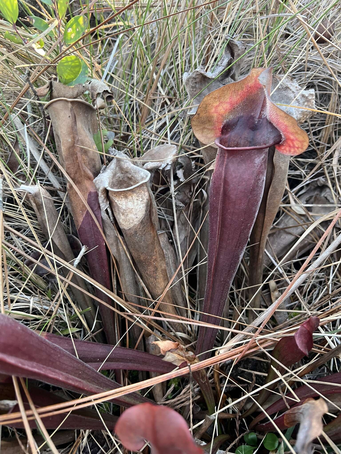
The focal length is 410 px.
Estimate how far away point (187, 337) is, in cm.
33.5
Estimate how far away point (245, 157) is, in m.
0.266
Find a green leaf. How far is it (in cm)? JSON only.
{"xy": [69, 69], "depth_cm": 29.3}
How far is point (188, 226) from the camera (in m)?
0.361
